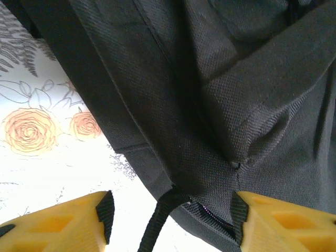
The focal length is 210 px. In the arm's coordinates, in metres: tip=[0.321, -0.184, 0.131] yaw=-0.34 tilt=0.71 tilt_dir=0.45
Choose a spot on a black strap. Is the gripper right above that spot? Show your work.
Black strap: at (157, 226)
Where the gripper would land: (167, 197)
Offset right in the picture ≈ -0.008 m
Offset up in the picture ≈ -0.010 m
Picture right, in the arm's axes = (cos(yaw), sin(yaw)) = (cos(-0.34), sin(-0.34)) = (0.943, -0.333)
Picture up, in the arm's axes = (-sin(yaw), cos(yaw)) = (0.333, 0.943)
Move = offset right * picture right + offset up * picture up = -0.008 * (0.943, -0.333) + (-0.010) * (0.333, 0.943) = (-0.011, -0.007) m
Goal = tip + move = (0.321, -0.184) + (-0.011, -0.007) = (0.310, -0.191) m
Length of the move = sqrt((-0.011)^2 + (-0.007)^2) = 0.013 m
Lined up (within 0.02 m)? 0.013 < 0.02, so yes
